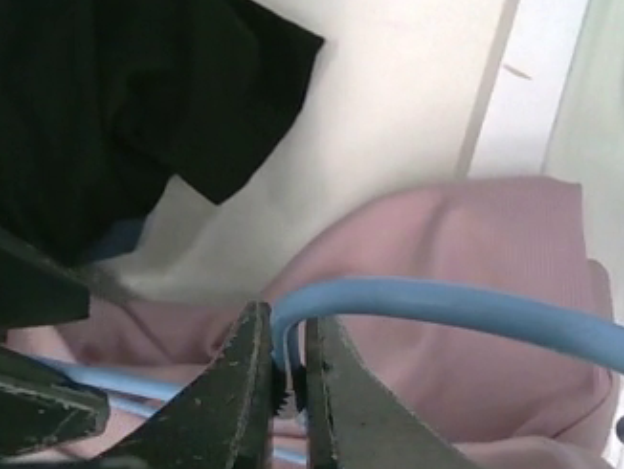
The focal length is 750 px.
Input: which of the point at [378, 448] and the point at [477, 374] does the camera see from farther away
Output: the point at [477, 374]
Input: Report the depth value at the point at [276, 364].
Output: 11.6 cm
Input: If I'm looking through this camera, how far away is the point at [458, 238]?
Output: 28.8 cm
